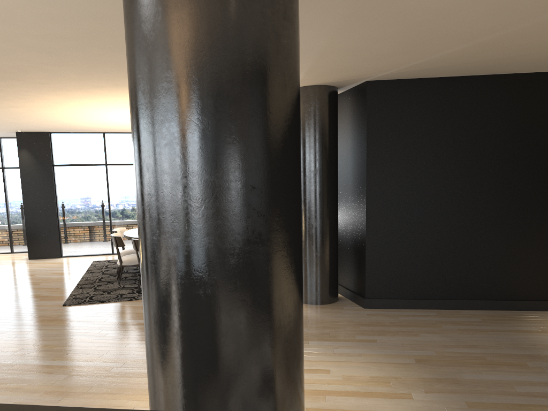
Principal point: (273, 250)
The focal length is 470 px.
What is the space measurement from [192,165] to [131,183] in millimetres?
9277

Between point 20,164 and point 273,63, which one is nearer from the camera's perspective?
point 273,63

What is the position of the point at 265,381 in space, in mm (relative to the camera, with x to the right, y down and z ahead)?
(-40, 633, 2291)

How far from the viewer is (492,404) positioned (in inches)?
132

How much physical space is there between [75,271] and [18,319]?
3159 millimetres

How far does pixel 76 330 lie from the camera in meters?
5.26

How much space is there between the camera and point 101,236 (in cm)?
1075

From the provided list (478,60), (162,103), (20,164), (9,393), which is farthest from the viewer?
(20,164)

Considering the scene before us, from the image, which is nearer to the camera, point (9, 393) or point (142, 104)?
point (142, 104)

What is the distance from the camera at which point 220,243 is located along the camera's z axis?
2089 mm

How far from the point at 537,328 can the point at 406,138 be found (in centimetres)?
253

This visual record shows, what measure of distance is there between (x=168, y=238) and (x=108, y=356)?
2.84 m

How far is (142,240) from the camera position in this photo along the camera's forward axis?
213cm

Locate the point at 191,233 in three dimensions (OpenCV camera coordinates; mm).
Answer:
(-357, -77, 2052)

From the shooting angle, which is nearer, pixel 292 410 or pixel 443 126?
pixel 292 410

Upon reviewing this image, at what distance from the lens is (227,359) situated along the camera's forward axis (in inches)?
85.5

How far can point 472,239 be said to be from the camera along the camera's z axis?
221 inches

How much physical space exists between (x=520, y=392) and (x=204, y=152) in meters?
3.01

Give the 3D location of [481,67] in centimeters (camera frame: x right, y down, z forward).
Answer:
(219, -193, 499)

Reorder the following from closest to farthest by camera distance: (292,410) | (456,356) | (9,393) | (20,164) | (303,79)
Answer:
(292,410), (9,393), (456,356), (303,79), (20,164)

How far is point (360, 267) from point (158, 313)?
4.18 meters

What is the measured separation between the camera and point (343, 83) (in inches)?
223

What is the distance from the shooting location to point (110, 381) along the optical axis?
3904 millimetres
